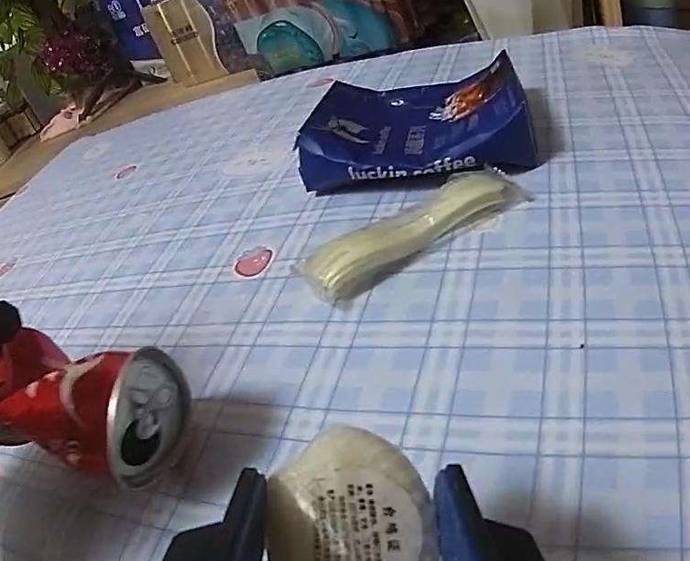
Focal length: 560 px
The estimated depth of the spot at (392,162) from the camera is 0.34m.
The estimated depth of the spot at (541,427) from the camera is 0.19m.
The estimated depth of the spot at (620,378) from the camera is 0.19m.
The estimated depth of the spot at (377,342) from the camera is 0.25m.
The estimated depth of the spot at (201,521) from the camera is 0.20m.
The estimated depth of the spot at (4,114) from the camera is 1.19m.
